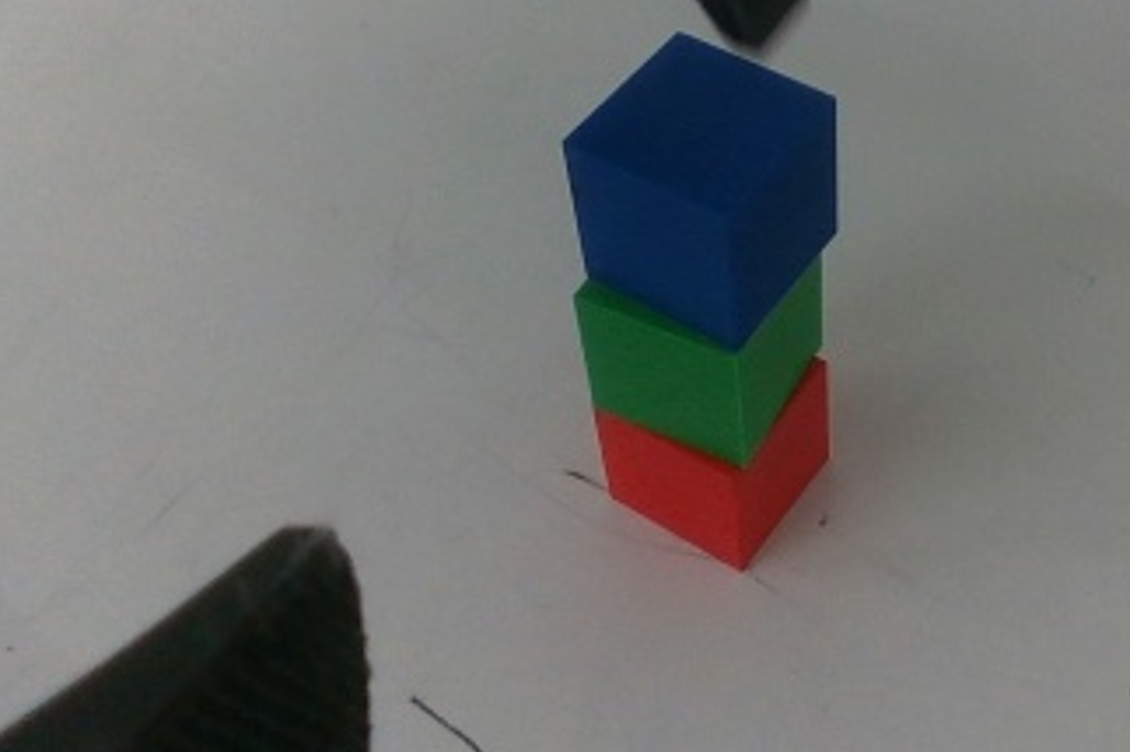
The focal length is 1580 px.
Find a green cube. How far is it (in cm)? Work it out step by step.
Location: (697, 389)
Opposite edges: (593, 382), (809, 362)
Size in the image = sqrt((809 - 593)^2 + (382 - 362)^2) = 217 px
Actual size ≈ 6.1 cm
Distance = focal length * actual size / size in the image = 1580 * 6.1 / 217 = 44.4 cm
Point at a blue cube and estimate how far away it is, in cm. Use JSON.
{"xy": [704, 190], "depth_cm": 37.3}
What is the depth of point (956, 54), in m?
0.62
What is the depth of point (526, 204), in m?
0.58
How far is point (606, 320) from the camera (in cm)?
42.3
